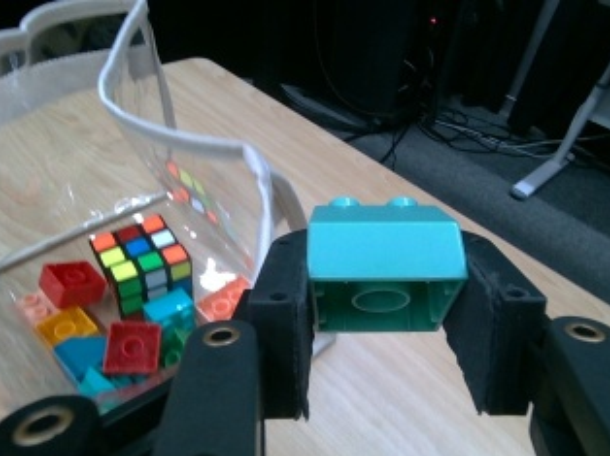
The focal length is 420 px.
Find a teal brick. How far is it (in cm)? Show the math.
Pixel: (385, 264)
Endpoints: (307, 264), (467, 264)
Size in the image = 467 - 307 = 160 px
True size ≈ 3.1 cm
Depth = focal length * true size / size in the image = 420 * 3.1 / 160 = 8.1 cm
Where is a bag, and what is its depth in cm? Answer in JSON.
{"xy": [131, 117], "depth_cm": 20.2}
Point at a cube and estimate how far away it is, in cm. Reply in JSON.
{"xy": [138, 260], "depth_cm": 30.8}
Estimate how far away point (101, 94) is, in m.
0.214
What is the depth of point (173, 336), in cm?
30.5
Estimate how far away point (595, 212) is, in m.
1.660
